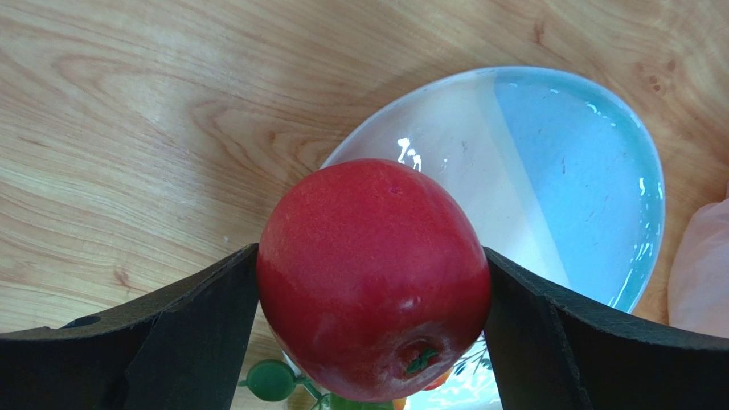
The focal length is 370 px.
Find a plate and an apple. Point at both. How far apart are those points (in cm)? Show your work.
Plate: at (582, 171), depth ≈ 18.1 cm
Apple: at (375, 278), depth ≈ 9.6 cm
Gap across the image ≈ 11.0 cm
Depth gap = 18.1 − 9.6 = 8.5 cm
Straight-line distance = √(gap across the image² + depth gap²) = √(11.0² + 8.5²) = 13.9 cm
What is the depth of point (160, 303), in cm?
8.6
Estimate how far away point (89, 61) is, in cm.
12.6
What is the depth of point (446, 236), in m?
0.105
